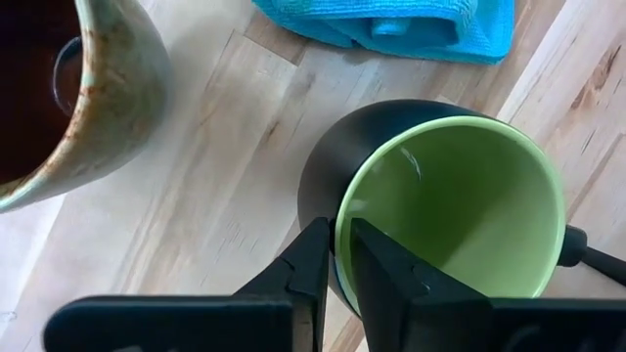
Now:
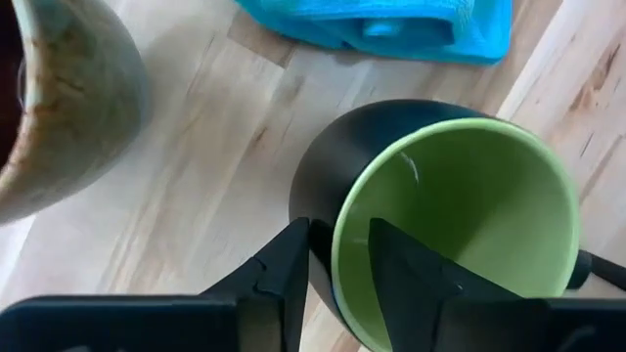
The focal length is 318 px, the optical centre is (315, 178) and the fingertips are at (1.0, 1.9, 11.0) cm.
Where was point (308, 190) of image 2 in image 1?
[315, 183]
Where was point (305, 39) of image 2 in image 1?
[317, 38]
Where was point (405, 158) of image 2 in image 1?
[405, 154]
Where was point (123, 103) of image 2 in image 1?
[153, 92]
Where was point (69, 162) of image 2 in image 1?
[110, 142]
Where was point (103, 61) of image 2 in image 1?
[139, 53]
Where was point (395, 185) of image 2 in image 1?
[397, 179]
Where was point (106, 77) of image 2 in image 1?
[141, 68]
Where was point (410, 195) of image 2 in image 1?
[411, 189]
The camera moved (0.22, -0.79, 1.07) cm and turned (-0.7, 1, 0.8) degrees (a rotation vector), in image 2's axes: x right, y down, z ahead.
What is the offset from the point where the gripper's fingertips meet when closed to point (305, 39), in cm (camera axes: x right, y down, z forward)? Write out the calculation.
Match in image 1: (317, 38)
Lens distortion: small
Corrected for the turn = (317, 38) rotated by (0.7, -1, -0.8) degrees = (309, 33)
Disparity in y = 33 − 39 = -6 px, too small to triangulate
Depth ≈ 17.3 cm
Right of the camera = (x − centre x) × depth / focal length = (305 − 315) × 17.3 / 318 = -0.5 cm
Down from the camera = (y − centre y) × depth / focal length = (39 − 178) × 17.3 / 318 = -7.6 cm
From the fingertips = (right, down, depth) − fingertips = (-0.5, -7.6, 17.3) − (1.0, 1.9, 11.0) = (-1.5, -9.5, 6.3) cm
Between the fingers? no
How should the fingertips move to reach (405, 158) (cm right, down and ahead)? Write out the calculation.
Match in image 1: (405, 154)
Lens distortion: small
Corrected for the turn = (405, 154) rotated by (0.7, -1, -0.8) degrees = (399, 149)
Disparity in y = 149 − 158 = -9 px, too small to triangulate
Depth ≈ 17.4 cm
Right of the camera = (x − centre x) × depth / focal length = (405 − 315) × 17.4 / 318 = 4.9 cm
Down from the camera = (y − centre y) × depth / focal length = (158 − 178) × 17.4 / 318 = -1.1 cm
From the fingertips = (right, down, depth) − fingertips = (4.9, -1.1, 17.4) − (1.0, 1.9, 11.0) = (3.9, -3.0, 6.4) cm
Between the fingers? no
